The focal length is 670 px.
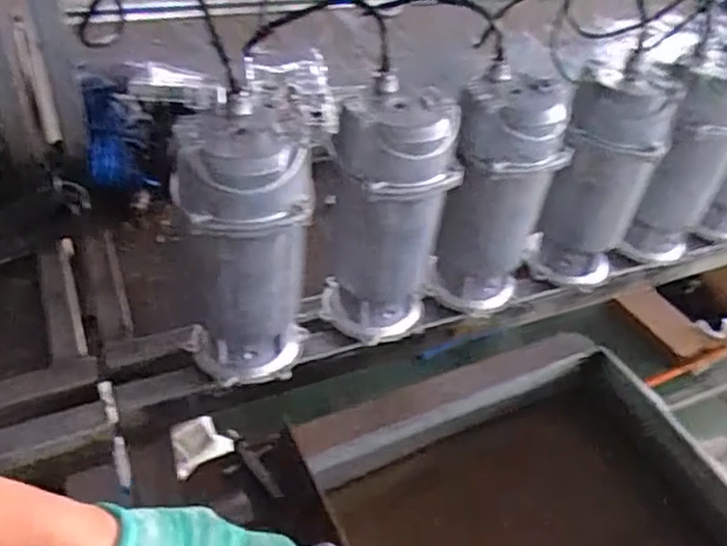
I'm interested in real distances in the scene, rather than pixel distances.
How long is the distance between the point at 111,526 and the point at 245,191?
0.960 ft

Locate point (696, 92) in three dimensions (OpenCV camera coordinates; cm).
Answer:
(42.8, -23.2, 84.0)

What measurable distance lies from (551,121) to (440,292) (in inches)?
10.81

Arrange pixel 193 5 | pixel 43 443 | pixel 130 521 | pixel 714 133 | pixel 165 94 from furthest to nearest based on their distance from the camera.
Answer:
pixel 193 5
pixel 165 94
pixel 714 133
pixel 43 443
pixel 130 521

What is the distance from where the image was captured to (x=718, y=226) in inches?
41.21

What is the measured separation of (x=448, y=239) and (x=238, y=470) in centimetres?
36.9

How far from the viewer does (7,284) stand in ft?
2.76

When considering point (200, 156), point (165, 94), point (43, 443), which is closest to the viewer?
point (200, 156)

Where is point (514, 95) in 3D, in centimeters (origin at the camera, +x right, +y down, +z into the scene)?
(17.2, -20.2, 74.9)

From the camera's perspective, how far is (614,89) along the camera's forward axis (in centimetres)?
79.7

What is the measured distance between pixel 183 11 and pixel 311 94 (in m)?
0.48

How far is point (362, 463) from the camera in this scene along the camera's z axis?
0.77m

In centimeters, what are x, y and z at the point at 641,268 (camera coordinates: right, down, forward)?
(43.0, -0.7, 101.8)

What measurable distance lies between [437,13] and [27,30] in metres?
0.88

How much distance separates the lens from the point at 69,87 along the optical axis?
3.258 ft

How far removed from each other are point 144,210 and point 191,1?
2.356 ft

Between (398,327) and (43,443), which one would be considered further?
(398,327)

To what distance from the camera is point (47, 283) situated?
837 mm

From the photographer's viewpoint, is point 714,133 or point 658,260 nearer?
point 714,133

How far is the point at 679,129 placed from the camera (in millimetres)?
858

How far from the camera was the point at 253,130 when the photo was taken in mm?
632

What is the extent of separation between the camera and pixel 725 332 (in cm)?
187.9

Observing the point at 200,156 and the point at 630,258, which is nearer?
the point at 200,156
